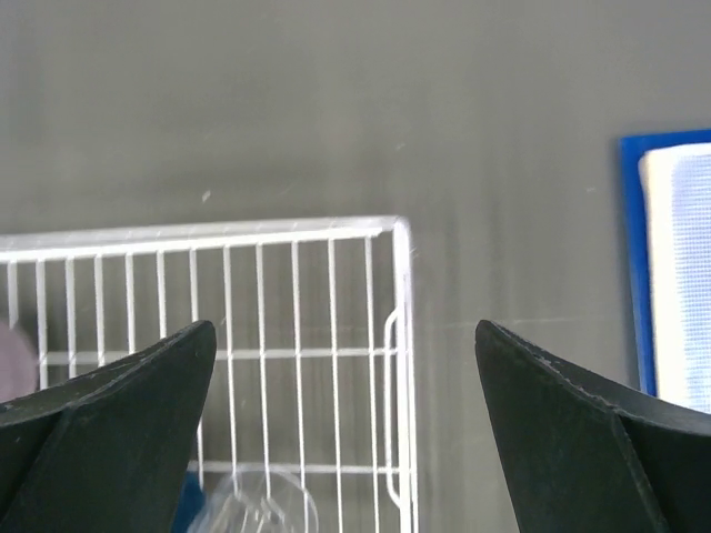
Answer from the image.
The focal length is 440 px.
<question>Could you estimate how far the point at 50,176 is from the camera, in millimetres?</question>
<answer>approx. 391 millimetres</answer>
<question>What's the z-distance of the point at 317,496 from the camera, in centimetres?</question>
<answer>approx. 35.7 centimetres</answer>
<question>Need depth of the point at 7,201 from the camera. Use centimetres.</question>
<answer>approx. 39.7 centimetres</answer>
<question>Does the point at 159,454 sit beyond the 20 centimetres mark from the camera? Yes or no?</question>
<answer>no</answer>
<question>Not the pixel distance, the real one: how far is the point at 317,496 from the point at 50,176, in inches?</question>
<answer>approx. 14.5 inches</answer>
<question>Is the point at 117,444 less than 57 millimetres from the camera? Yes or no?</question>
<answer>no</answer>
